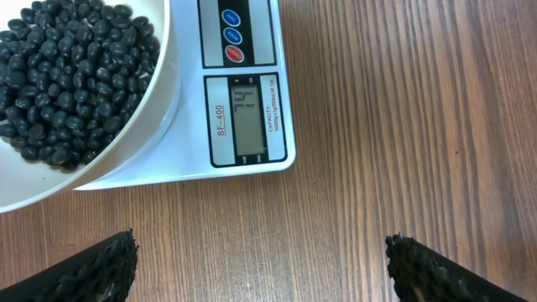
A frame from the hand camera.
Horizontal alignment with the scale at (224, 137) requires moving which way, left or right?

left

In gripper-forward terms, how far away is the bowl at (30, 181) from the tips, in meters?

0.064 m

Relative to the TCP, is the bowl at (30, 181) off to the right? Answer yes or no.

no

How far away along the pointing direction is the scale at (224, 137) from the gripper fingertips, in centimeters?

11.2 cm

